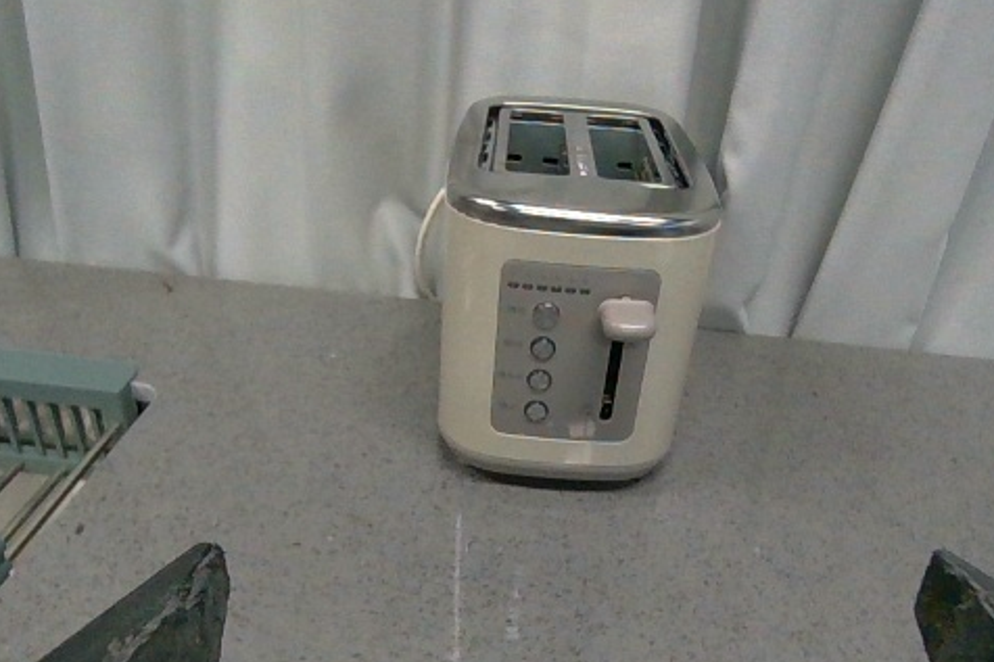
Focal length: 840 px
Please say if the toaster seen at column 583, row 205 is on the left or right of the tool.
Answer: Right.
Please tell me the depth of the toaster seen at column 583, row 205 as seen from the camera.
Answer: About 425 millimetres.
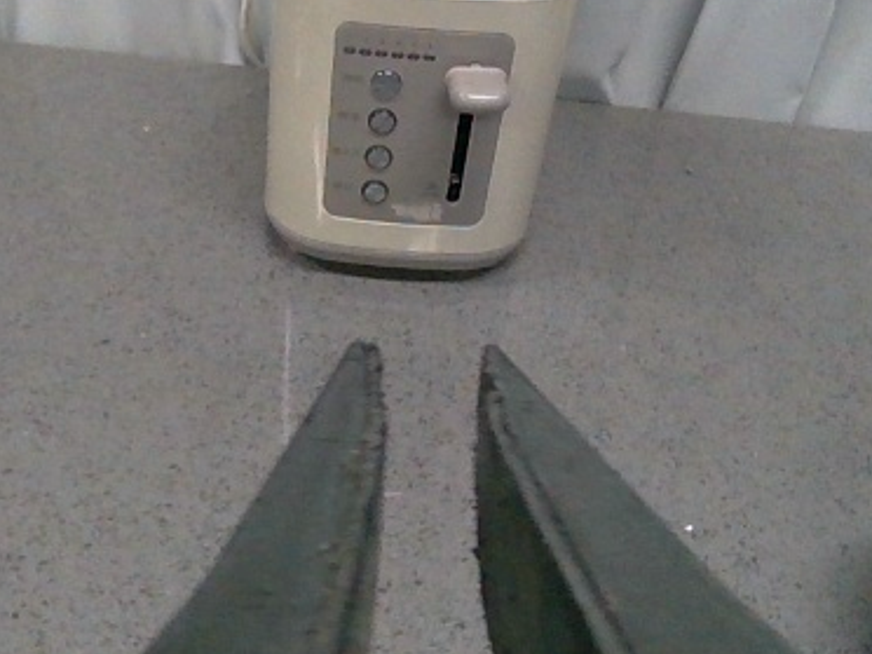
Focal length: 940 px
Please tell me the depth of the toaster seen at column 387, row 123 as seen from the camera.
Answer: About 458 millimetres.
